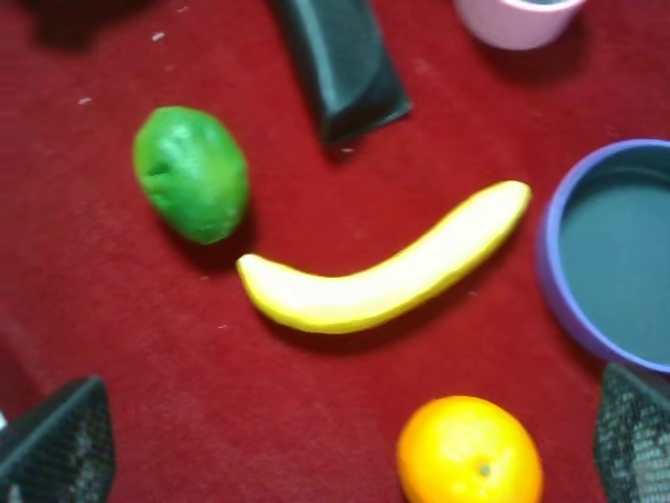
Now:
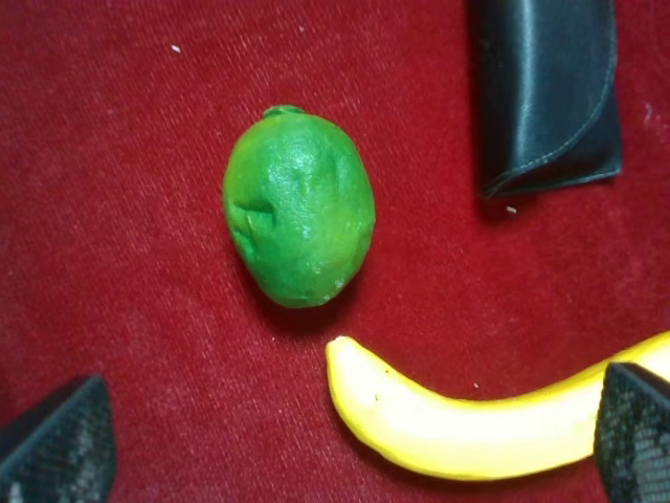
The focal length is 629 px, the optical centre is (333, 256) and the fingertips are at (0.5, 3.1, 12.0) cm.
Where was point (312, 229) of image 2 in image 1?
[198, 172]
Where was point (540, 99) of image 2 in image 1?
[333, 65]
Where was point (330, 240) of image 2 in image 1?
[213, 178]
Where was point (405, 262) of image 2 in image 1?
[285, 204]
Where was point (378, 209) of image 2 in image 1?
[255, 173]
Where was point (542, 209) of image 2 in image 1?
[368, 145]
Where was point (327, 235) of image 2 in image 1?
[210, 175]
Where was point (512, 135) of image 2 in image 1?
[320, 91]
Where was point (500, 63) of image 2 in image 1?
[302, 49]
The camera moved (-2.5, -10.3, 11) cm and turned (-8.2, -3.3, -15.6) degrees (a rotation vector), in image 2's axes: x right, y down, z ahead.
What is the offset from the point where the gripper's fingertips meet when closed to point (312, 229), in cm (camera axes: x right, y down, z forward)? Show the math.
Same point in image 1: (198, 172)
Lens distortion: small
With the camera's turn undone = (198, 172) rotated by (8.2, 3.3, 15.6) degrees = (272, 51)
Shift in y = 51 - 229 = -178 px
Pixels from centre = 51 - 256 = -205 px
Depth = (focal length * move down - pixels from centre * move ahead) / shift = (629 * (-10.3) - (-205) * 11) / (-178) = (-6478.7 - (-2255)) / (-178) = -4223.7 / (-178) = 23.7 cm
Right of the camera = (x - centre x) * depth / focal length = (312 - 333) * 23.7 / 629 = -0.8 cm
Down from the camera = (y - centre y) * depth / focal length = (229 - 256) * 23.7 / 629 = -1.0 cm
From the fingertips = (right, down, depth) - fingertips = (-0.8, -1.0, 23.7) - (0.5, 3.1, 12.0) = (-1.3, -4.1, 11.7) cm
Would closing now pinch that exact spot? no
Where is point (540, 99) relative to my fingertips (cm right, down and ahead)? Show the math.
Same point in image 1: (333, 65)
Lens distortion: small
With the camera's turn undone = (333, 65) rotated by (8.2, 3.3, 15.6) degrees = (437, -26)
Shift in y = -26 - 99 = -125 px
Pixels from centre = -26 - 256 = -282 px
Depth = (focal length * move down - pixels from centre * move ahead) / shift = (629 * (-10.3) - (-282) * 11) / (-125) = (-6478.7 - (-3102)) / (-125) = -3376.7 / (-125) = 27.0 cm
Right of the camera = (x - centre x) * depth / focal length = (540 - 333) * 27.0 / 629 = 8.9 cm
Down from the camera = (y - centre y) * depth / focal length = (99 - 256) * 27.0 / 629 = -6.7 cm
From the fingertips = (right, down, depth) - fingertips = (8.9, -6.7, 27.0) - (0.5, 3.1, 12.0) = (8.4, -9.8, 15.0) cm
Would closing now pinch that exact spot? no
